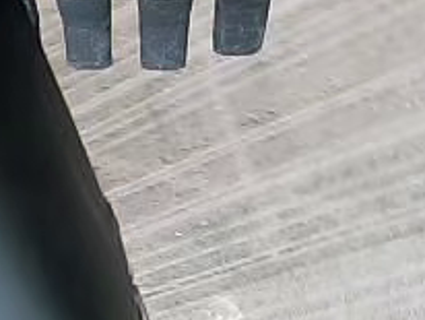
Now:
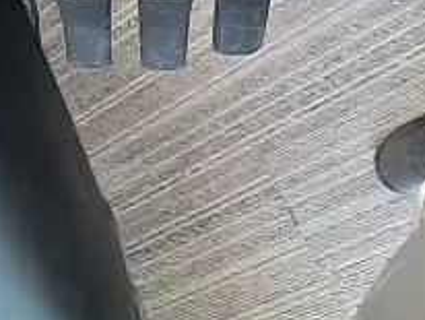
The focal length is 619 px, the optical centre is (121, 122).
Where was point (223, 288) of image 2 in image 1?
out of view
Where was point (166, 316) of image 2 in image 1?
out of view
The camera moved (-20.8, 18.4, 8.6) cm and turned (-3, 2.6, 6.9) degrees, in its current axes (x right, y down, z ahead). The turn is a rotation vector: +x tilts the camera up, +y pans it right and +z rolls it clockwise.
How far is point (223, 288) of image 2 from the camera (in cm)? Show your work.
In image 1: out of view, so can't triangulate
Estimated depth ≈ 65.5 cm
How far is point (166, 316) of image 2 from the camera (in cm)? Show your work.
In image 1: out of view, so can't triangulate
Estimated depth ≈ 68.4 cm
